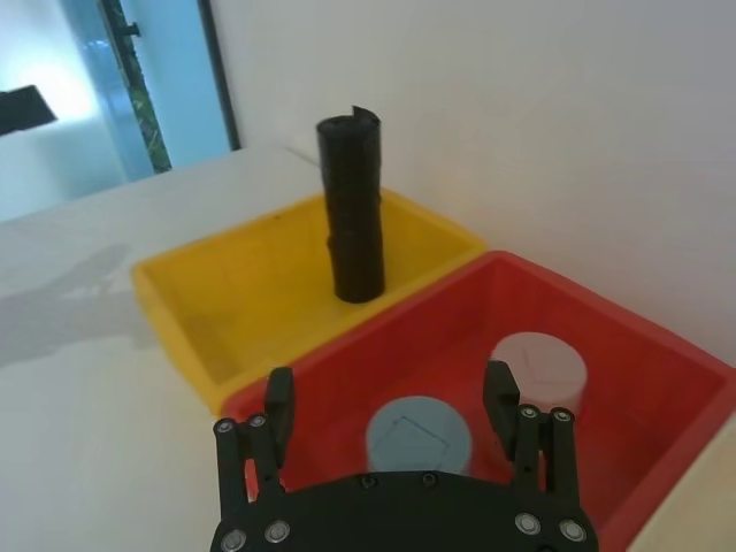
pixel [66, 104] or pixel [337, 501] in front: pixel [337, 501]
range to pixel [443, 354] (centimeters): 35.4
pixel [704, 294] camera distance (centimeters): 30.3
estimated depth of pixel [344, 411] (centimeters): 30.8
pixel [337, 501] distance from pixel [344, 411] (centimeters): 20.1
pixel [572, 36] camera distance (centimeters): 30.8
